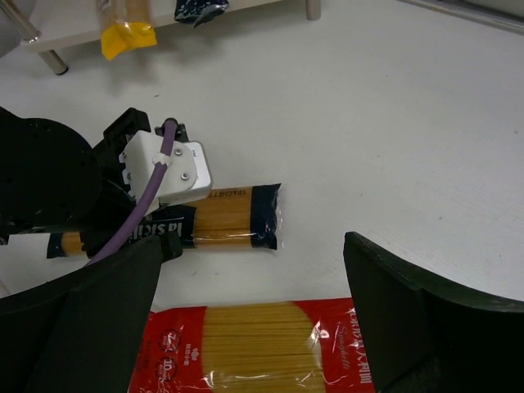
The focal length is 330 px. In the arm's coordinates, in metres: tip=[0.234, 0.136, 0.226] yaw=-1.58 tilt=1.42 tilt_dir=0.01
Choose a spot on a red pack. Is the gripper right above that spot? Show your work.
Red pack: at (284, 347)
Where the gripper would land: (285, 318)
Offset right in the image ≈ -0.003 m
Offset up in the image ≈ -0.026 m
Image right, in the arm's axes = (cos(yaw), sin(yaw)) = (cos(-1.58), sin(-1.58)) = (-0.009, -1.000)
Image up, in the arm's axes = (-sin(yaw), cos(yaw)) = (1.000, -0.009)
Move = offset right × image right + offset up × image up = -0.003 × (-0.009, -1.000) + (-0.026) × (1.000, -0.009) = (-0.026, 0.003) m
Goal = tip + move = (0.234, 0.136) + (-0.026, 0.003) = (0.208, 0.139) m
Length of the move = √((-0.026)² + 0.003²) = 0.026 m
Lined up (within 0.02 m)? 0.026 ≥ 0.02, so no
